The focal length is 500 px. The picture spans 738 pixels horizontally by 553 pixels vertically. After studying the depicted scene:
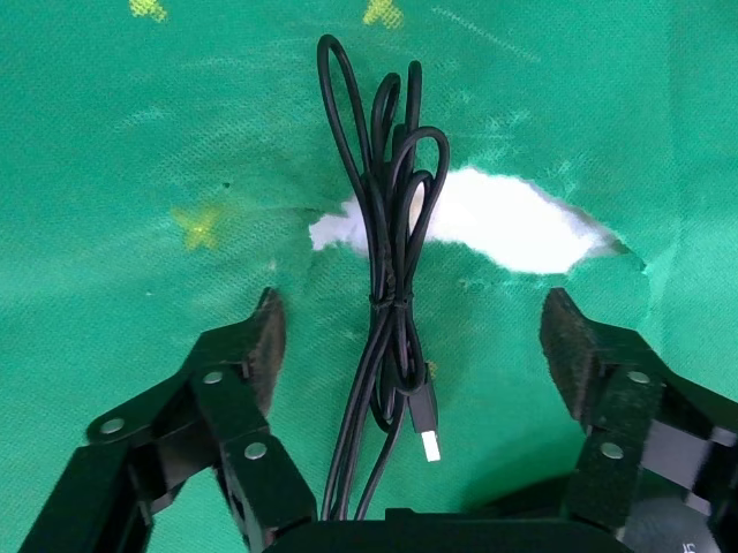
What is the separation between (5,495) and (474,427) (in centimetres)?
16.2

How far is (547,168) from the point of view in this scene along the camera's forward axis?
0.547ft

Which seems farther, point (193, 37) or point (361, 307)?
point (361, 307)

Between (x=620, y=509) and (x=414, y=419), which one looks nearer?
(x=620, y=509)

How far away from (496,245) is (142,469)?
124 millimetres

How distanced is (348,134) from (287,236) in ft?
0.12

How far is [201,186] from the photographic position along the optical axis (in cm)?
15.5

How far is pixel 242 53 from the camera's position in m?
0.15

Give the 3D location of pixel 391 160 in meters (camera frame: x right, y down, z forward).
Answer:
(0.007, -0.035, 0.152)

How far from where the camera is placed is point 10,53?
141mm

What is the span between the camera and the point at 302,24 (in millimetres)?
149

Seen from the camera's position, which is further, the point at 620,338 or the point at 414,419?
the point at 414,419

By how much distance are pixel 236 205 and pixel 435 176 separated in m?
0.06

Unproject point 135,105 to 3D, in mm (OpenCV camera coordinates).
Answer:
(-68, -50, 148)

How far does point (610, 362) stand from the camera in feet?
0.37

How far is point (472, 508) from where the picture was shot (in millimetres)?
191

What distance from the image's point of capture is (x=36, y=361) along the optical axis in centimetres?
16.0

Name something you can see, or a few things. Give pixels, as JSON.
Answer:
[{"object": "mouse cable", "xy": [381, 254]}]
